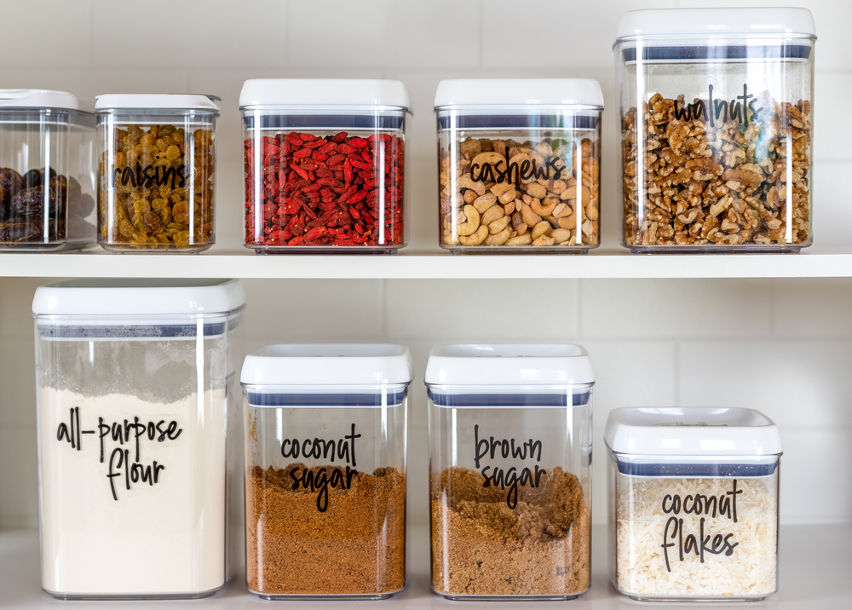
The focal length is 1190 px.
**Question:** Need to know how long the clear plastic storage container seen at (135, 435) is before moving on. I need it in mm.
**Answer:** 241 millimeters.

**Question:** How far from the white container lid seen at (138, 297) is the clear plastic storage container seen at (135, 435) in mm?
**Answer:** 105 millimeters.

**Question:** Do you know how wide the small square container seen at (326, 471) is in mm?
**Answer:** 121 millimeters.

